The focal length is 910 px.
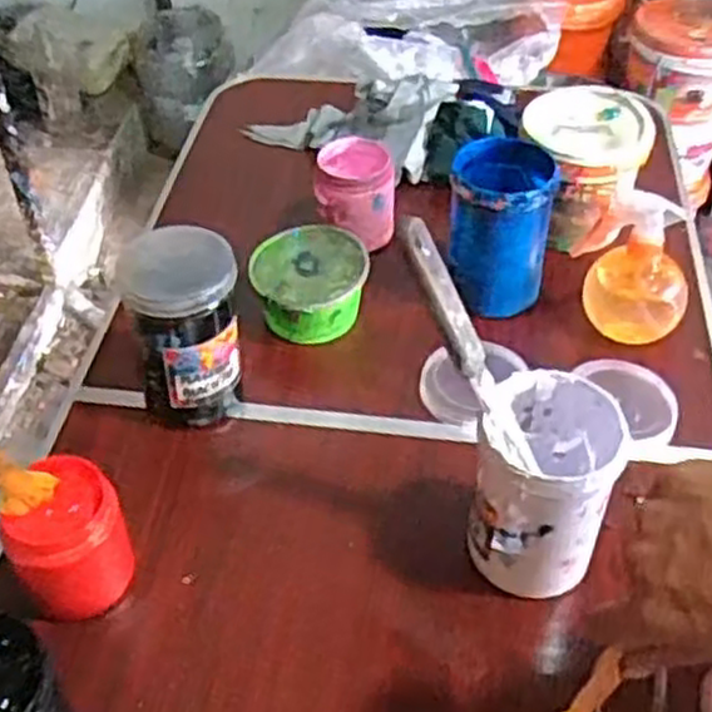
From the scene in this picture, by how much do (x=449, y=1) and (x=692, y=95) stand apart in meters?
0.491

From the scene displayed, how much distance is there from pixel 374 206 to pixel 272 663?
46.7cm

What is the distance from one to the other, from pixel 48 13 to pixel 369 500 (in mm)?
1865

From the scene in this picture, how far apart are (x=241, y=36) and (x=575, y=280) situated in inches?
52.20

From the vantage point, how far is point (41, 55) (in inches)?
77.09

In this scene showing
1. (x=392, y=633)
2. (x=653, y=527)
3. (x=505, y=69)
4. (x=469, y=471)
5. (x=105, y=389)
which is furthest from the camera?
(x=505, y=69)

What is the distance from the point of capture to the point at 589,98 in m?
0.927

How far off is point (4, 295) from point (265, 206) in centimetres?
84.6

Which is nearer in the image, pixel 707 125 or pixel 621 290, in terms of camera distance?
pixel 621 290

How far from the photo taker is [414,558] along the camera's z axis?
28.43 inches

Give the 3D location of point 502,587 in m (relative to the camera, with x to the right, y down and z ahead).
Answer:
(0.108, 0.170, 0.698)

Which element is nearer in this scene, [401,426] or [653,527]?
[653,527]

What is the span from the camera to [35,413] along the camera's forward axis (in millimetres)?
1673

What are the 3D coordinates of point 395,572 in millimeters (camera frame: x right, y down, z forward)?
(30, 165, 716)

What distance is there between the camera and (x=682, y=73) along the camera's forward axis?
1678 mm

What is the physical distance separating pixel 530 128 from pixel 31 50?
1422 millimetres

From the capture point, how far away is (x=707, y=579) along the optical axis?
1.339 ft

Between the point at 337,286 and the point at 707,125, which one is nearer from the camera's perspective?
the point at 337,286

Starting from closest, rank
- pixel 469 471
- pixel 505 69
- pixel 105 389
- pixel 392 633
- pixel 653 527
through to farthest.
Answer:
pixel 653 527, pixel 392 633, pixel 469 471, pixel 105 389, pixel 505 69

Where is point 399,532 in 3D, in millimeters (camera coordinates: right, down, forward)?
(34, 138, 736)

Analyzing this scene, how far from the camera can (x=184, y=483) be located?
0.779 m

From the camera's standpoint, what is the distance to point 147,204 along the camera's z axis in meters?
2.282

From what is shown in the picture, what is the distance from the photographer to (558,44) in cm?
171.3
